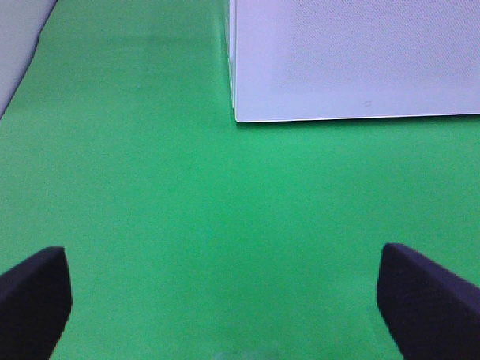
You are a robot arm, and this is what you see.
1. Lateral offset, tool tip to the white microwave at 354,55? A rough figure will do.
Right by 16 cm.
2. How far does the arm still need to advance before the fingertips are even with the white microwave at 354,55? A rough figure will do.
About 38 cm.
